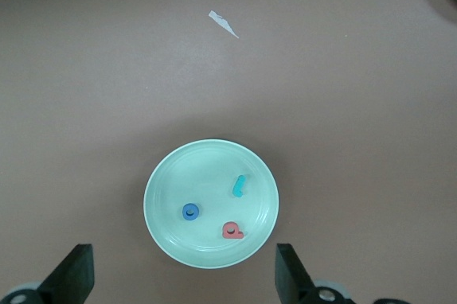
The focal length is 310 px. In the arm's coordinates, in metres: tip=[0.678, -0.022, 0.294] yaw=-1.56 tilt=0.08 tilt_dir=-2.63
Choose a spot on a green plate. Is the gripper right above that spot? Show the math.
Green plate: pixel (186, 170)
Going straight down, the gripper lands at: (189, 146)
Gap right in the image ≈ -0.006 m
Gap up in the image ≈ -0.040 m
Image right, in the arm's axes = (cos(yaw), sin(yaw)) = (cos(-1.56), sin(-1.56)) = (0.011, -1.000)
Image up, in the arm's axes = (-sin(yaw), cos(yaw)) = (1.000, 0.011)
Move = gap right · image right + gap up · image up = -0.006 · (0.011, -1.000) + (-0.040) · (1.000, 0.011) = (-0.040, 0.006) m
New position = tip + move = (0.678, -0.022) + (-0.040, 0.006) = (0.638, -0.016) m
Distance to move = √((-0.040)² + 0.006²) = 0.040 m
Lined up (within 0.02 m)? 0.040 ≥ 0.02, so no
